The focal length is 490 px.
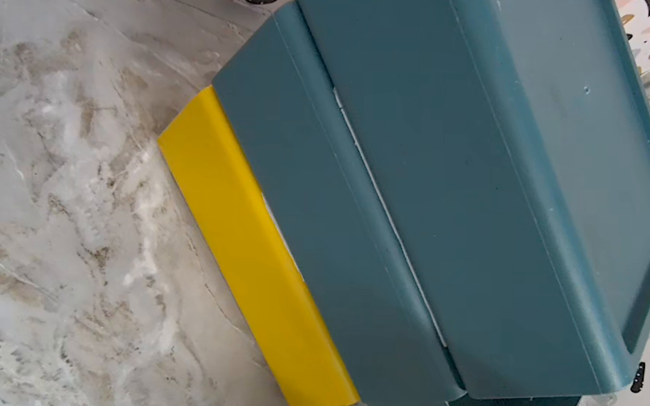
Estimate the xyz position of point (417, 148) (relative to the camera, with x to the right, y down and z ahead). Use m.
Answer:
(0.039, -0.020, 0.219)

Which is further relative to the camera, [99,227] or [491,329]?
[99,227]

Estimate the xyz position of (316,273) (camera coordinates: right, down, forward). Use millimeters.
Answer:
(-5, 39, 279)

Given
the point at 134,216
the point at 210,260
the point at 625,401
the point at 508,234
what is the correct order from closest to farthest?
the point at 508,234
the point at 134,216
the point at 210,260
the point at 625,401

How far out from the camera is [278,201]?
0.28 meters

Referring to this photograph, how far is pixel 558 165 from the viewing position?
209 millimetres

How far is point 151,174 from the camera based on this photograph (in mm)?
335

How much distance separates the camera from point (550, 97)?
0.723 feet

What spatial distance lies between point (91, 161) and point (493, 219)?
0.792 ft

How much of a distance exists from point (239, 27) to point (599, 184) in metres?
0.31

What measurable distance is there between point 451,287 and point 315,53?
4.67 inches

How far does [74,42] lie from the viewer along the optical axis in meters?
0.33

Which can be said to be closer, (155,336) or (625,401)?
(155,336)

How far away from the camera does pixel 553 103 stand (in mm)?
223

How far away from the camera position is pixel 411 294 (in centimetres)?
24.3

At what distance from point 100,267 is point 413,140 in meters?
0.20

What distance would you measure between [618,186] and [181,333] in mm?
261

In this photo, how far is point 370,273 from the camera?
252mm

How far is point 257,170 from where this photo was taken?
0.28 m

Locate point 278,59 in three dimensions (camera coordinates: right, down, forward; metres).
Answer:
(-0.023, -0.061, 0.246)

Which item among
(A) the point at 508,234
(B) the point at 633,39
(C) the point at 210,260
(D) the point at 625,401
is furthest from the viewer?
(D) the point at 625,401

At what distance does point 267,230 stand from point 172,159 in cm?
8.7

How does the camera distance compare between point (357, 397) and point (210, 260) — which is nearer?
point (357, 397)
